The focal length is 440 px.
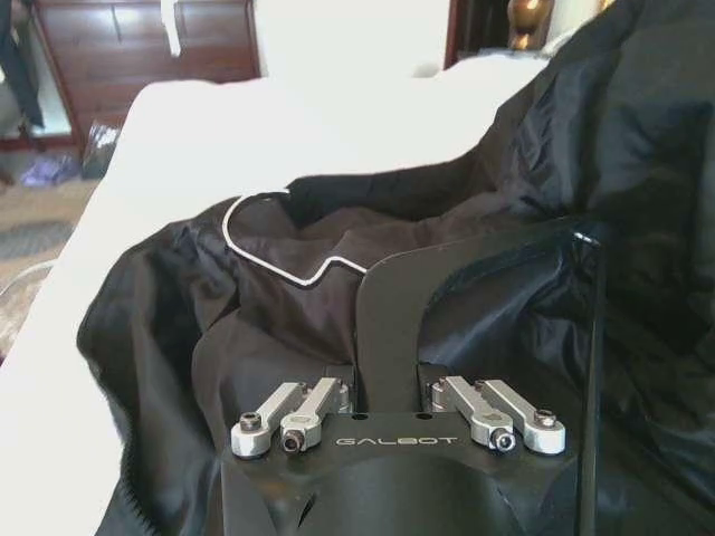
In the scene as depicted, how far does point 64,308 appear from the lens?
440mm

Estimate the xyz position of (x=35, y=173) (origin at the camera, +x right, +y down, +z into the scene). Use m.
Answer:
(-1.801, -0.560, 2.425)

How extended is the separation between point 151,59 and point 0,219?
4.020ft

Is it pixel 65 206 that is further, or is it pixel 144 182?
pixel 65 206

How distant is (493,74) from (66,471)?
1571 mm

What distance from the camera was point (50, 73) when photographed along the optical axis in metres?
2.481

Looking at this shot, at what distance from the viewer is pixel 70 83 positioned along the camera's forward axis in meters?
2.533

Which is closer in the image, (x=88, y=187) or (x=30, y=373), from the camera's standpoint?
(x=30, y=373)

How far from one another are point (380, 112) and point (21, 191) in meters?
2.244

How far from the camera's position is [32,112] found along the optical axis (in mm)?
2250

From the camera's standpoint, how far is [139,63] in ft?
8.428

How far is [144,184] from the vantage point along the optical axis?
0.692m

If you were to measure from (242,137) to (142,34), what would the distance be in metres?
2.161

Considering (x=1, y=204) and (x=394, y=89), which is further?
(x=1, y=204)

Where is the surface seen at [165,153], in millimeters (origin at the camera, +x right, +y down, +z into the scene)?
(-366, -229, 829)

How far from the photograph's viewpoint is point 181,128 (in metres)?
0.984

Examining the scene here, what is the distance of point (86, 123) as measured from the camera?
2.648 meters
